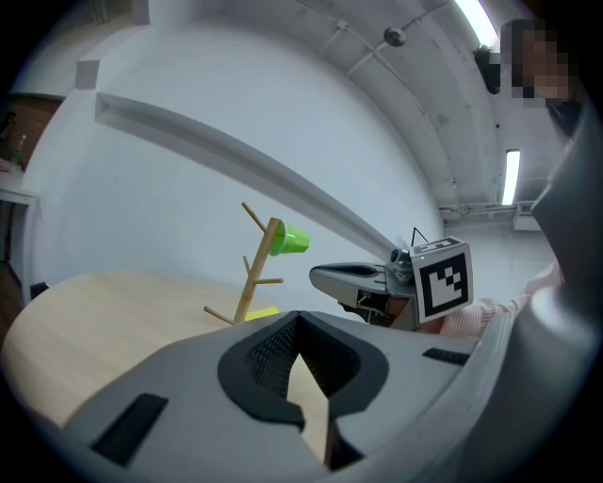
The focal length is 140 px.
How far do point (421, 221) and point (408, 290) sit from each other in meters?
2.377

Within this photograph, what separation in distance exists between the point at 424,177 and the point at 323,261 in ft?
8.284

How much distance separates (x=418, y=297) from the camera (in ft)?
0.330

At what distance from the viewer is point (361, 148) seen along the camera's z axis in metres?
1.068

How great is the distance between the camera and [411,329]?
10.4 centimetres

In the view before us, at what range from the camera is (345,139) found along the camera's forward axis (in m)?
0.978

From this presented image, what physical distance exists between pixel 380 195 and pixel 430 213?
1.804 meters

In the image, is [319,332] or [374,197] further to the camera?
[374,197]

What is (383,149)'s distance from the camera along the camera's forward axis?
126.2 centimetres

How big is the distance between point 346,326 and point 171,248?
894mm

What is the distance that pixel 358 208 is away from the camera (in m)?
1.021

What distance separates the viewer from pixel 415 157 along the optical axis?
1.757m

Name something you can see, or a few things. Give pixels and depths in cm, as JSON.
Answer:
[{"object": "tree", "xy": [252, 274], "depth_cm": 24.8}, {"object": "yellow cup", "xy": [262, 312], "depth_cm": 28.5}]

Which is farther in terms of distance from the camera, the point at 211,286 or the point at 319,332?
the point at 211,286

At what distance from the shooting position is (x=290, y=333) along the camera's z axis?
8.7 cm

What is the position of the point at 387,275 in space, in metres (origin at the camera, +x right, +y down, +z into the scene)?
(0.105, 0.046, 0.150)

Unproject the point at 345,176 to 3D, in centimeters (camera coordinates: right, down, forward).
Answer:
(33.4, -43.9, 96.2)

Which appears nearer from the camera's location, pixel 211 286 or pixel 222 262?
pixel 211 286
